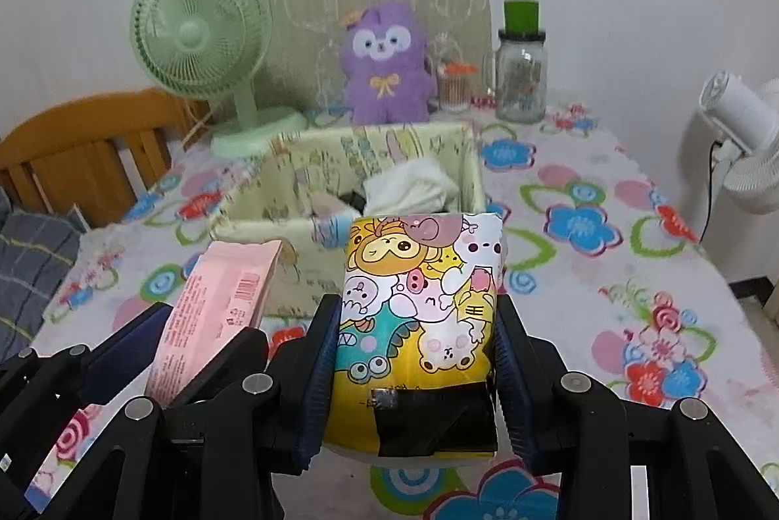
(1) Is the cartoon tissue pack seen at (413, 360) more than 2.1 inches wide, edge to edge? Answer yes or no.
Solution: no
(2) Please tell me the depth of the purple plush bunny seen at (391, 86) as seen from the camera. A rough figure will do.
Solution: 23 inches
